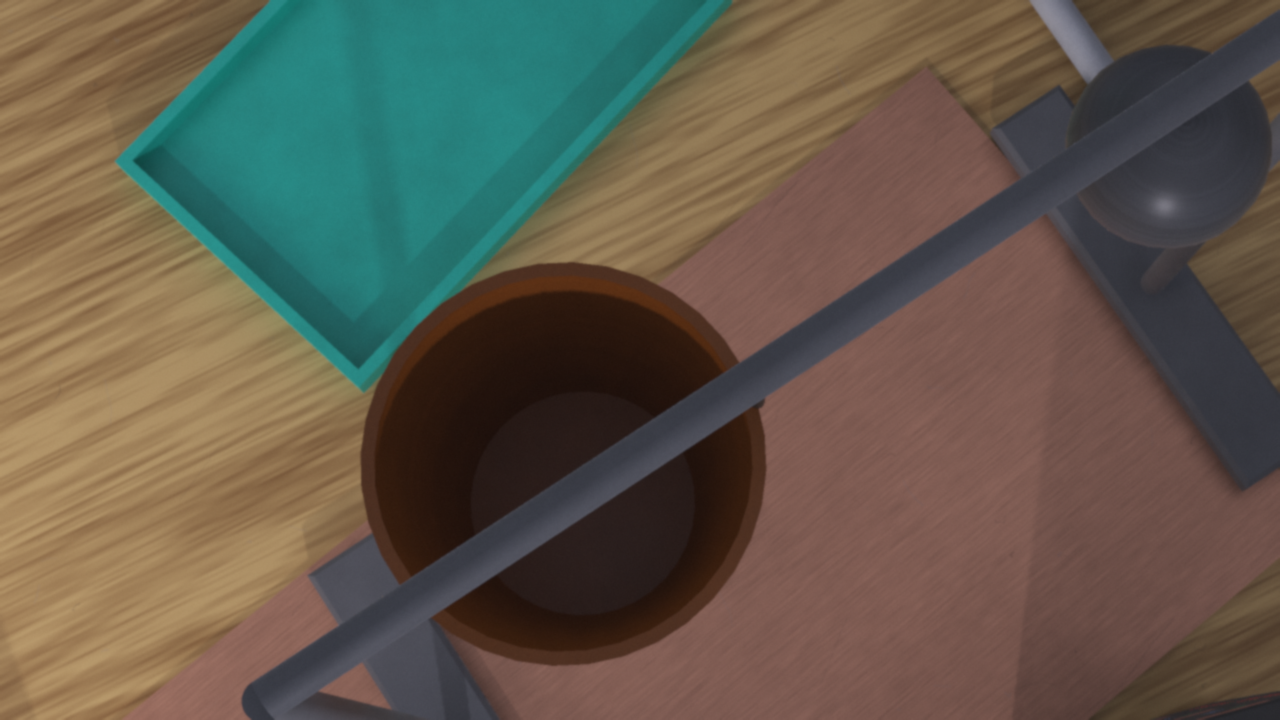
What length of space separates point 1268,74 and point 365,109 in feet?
1.107

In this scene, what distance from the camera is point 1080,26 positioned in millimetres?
948

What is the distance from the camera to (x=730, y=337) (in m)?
0.942

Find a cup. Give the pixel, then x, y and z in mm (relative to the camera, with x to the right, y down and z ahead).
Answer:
[534,420], at (-26, 15, 632)

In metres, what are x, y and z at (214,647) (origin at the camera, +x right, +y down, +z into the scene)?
(-0.154, 0.104, 0.929)

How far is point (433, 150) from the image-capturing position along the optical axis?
95.6 cm

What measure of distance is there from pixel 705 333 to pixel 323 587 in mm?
398

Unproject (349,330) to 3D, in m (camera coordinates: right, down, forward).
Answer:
(-0.107, -0.011, 0.946)

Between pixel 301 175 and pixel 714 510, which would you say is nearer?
pixel 714 510

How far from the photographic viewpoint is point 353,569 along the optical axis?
36.22 inches

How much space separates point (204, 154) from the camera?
3.145ft

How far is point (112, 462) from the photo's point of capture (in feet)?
3.095

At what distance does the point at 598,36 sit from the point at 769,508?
0.619 feet

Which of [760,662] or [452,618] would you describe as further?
[760,662]

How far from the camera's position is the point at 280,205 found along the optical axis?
0.955m

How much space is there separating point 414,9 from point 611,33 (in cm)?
7.5

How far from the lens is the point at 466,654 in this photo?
926 millimetres
